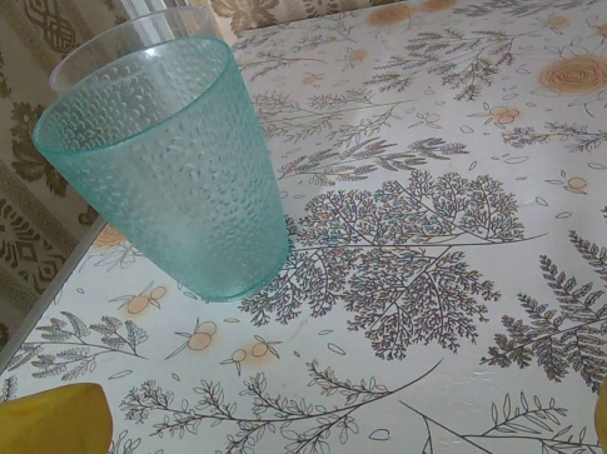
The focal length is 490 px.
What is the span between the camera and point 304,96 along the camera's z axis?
1.162 feet

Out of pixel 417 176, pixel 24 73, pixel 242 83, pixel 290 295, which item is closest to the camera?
pixel 242 83

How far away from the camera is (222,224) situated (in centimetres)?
19.3

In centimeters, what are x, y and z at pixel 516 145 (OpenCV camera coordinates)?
(11.0, -4.2, 24.7)

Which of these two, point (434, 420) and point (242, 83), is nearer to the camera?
point (434, 420)

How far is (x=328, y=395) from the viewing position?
0.598ft

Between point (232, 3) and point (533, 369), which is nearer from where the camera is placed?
point (533, 369)

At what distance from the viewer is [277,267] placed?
23.3 centimetres

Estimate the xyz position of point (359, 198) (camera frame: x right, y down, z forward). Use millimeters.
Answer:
(30, -15, 256)

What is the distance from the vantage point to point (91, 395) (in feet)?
0.30

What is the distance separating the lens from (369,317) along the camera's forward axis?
20.2 cm

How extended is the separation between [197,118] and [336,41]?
277mm

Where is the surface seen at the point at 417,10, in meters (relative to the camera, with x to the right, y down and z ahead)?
(0.095, -0.180, 0.401)

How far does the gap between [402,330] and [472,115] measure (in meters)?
0.15

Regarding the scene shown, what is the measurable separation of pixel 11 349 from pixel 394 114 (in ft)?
0.84

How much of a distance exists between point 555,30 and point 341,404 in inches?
11.21

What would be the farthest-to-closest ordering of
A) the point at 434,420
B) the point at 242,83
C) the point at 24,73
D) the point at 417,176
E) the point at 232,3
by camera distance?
the point at 232,3
the point at 24,73
the point at 417,176
the point at 242,83
the point at 434,420

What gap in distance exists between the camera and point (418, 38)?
36.6 cm

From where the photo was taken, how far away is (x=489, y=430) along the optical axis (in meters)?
0.15

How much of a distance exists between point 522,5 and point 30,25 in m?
0.36

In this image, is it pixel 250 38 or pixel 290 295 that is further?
pixel 250 38

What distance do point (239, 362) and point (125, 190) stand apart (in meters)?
0.09

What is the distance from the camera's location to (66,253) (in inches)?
14.98
